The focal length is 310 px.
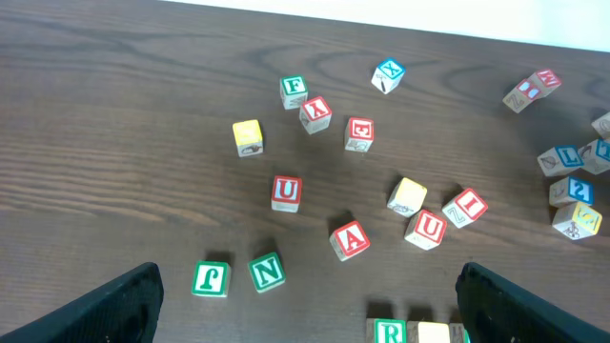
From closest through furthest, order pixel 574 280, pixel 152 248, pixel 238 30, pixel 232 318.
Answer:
pixel 232 318
pixel 152 248
pixel 574 280
pixel 238 30

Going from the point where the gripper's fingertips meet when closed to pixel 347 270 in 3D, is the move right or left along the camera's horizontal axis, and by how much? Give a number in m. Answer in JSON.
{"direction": "right", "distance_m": 0.044}

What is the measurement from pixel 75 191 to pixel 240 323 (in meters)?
0.234

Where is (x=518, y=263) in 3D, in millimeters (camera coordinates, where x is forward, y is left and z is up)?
(357, -245, -107)

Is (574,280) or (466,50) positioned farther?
(466,50)

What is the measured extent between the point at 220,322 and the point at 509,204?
367 millimetres

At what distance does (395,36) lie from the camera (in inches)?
19.54

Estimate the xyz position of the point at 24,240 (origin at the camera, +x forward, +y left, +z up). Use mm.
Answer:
(316, 292, -71)

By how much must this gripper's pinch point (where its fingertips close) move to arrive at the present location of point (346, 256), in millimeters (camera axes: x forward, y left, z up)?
(222, -41, -53)

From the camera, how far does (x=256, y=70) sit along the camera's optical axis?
0.440 metres

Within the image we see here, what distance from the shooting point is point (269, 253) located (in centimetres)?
30.5

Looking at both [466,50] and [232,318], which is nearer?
[232,318]

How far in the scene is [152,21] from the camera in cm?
46.3

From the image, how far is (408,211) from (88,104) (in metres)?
0.417

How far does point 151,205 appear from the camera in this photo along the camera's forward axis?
0.344 meters

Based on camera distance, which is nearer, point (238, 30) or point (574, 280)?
point (574, 280)

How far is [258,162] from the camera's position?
0.379 m

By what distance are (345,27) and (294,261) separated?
0.374 meters

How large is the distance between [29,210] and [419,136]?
468mm

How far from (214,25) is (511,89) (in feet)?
1.528

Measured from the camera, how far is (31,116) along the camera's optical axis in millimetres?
377

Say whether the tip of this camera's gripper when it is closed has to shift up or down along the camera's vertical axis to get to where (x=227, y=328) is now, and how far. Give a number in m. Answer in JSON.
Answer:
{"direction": "down", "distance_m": 0.119}

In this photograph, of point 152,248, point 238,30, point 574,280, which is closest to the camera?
point 152,248

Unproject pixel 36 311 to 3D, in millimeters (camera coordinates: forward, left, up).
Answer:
(291, 257, -132)

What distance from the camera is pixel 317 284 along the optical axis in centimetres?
32.7

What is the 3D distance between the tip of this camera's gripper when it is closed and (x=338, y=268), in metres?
0.253

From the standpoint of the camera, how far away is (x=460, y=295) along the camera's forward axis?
0.090m
